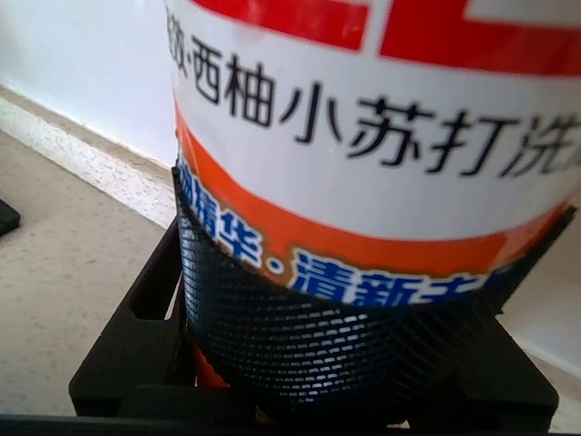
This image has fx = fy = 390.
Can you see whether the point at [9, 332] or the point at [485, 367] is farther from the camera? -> point at [9, 332]
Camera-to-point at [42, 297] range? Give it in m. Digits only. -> 0.22
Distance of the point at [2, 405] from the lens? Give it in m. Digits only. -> 0.17
